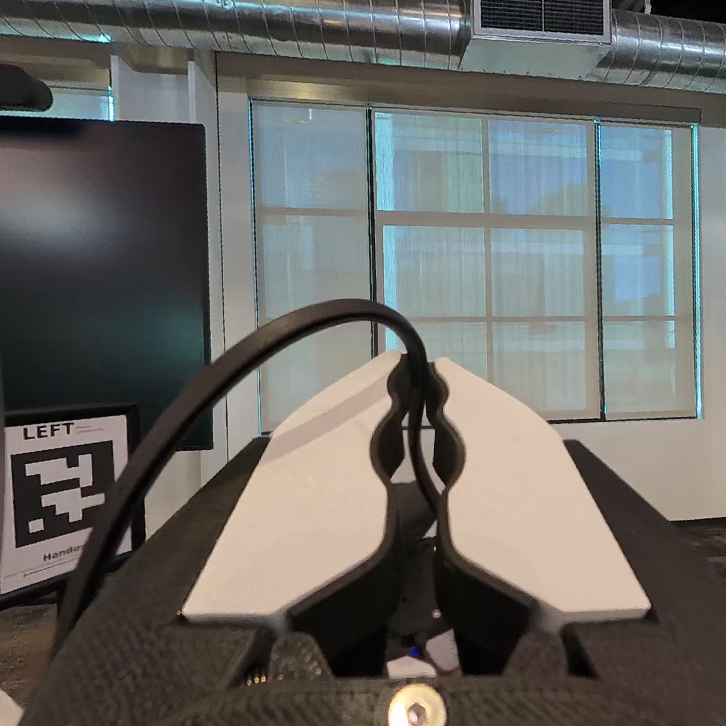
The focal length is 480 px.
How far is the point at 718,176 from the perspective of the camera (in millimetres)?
3044

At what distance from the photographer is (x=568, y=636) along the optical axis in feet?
0.188

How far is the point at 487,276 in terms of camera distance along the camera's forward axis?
122.27 inches

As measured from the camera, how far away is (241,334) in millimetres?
2980

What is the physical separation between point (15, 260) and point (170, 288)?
0.407 meters

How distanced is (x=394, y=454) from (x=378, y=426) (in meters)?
0.011

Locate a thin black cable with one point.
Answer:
(225, 369)

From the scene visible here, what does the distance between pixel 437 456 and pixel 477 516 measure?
2.9 cm

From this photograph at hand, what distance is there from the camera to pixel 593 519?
7.2 cm

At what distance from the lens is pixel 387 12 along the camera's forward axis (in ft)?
7.534

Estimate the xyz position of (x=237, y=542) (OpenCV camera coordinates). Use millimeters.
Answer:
(-19, 28, 76)

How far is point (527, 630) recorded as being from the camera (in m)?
0.061

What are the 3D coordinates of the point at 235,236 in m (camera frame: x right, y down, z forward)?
(-0.719, -0.734, 3.013)

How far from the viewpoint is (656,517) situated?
7.1cm
